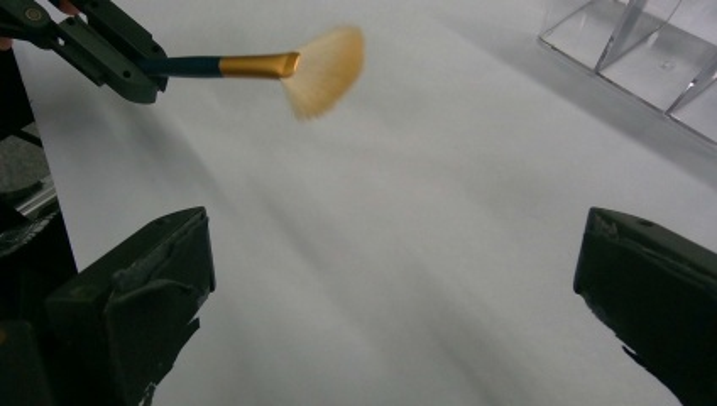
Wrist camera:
### what is distance of the point at <171, 198> to the camera
Give it in cm. A rough figure will do. Write numbers in words.
Twenty-two centimetres

### Is the point at <369, 330> nearer to the point the photo was taken from than the point at <352, 22>?
Yes

### Compare the depth of the point at <526, 115> and the point at <318, 308>; which is closer to the camera?
The point at <318, 308>

### How big is the depth gap between the point at <213, 41> and the point at <413, 364>? Give it in cm. A rough figure will do. Write numbers in words.
Thirteen centimetres

